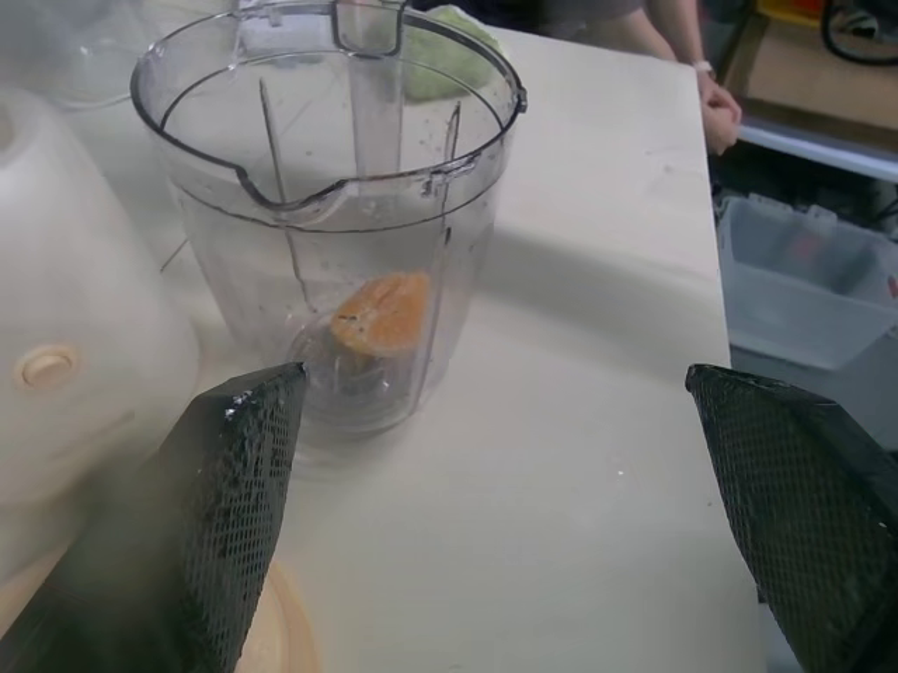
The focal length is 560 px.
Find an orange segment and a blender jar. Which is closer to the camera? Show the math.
Orange segment: pixel (379, 323), depth ~ 21.1 cm
Blender jar: pixel (303, 147), depth ~ 25.2 cm
Comparison: 21.1 < 25.2
Answer: orange segment
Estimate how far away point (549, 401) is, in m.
0.317
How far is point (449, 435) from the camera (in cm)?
29.8
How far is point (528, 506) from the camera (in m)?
0.276
